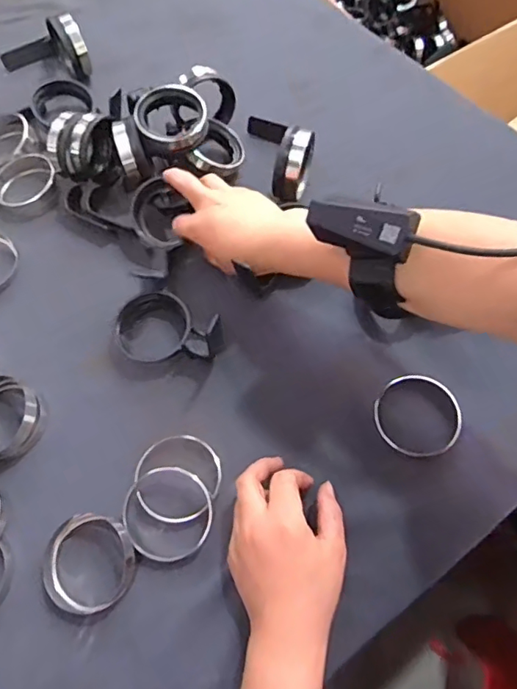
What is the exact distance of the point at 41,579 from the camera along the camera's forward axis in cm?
41.9

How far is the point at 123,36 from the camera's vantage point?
28.51 inches

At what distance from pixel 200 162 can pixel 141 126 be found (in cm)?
6.7

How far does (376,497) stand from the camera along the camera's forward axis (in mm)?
427

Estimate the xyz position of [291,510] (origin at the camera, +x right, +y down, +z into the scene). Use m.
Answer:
(0.024, 0.120, 0.377)

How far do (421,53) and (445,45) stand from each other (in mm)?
51

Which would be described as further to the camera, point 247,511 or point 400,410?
point 400,410

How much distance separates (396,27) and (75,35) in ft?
2.733

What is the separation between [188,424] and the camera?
0.470 meters

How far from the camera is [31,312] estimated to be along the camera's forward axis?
0.528 metres

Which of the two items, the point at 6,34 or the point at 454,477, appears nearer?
the point at 454,477

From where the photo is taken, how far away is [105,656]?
1.304 feet

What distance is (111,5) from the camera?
2.470 ft

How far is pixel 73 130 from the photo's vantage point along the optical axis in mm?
551

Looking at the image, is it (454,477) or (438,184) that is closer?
(454,477)

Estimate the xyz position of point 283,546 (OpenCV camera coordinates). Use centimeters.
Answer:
(1.7, 13.9, 36.2)

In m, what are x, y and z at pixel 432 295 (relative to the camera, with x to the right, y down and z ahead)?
(0.119, -0.034, 0.361)

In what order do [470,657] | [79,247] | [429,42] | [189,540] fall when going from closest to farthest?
[189,540]
[79,247]
[470,657]
[429,42]

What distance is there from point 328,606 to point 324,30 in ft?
2.152

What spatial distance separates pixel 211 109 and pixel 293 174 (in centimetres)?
14.7

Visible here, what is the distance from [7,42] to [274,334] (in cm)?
59.3

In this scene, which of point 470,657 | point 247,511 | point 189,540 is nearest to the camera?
point 247,511

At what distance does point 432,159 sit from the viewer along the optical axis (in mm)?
613
